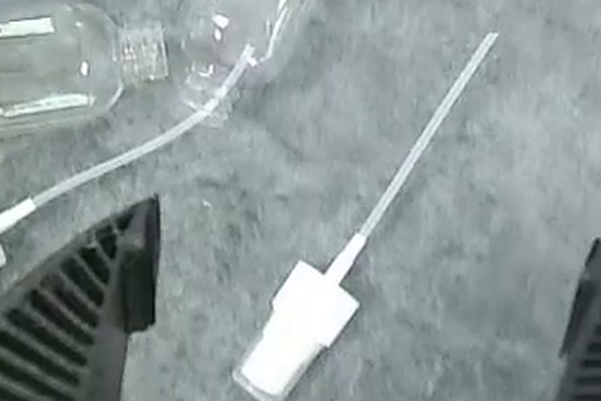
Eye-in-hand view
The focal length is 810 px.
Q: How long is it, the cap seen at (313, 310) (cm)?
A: About 4.3 centimetres.
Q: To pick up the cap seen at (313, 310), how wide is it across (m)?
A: About 0.018 metres.
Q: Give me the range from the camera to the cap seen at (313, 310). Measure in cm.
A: About 25.7 centimetres.
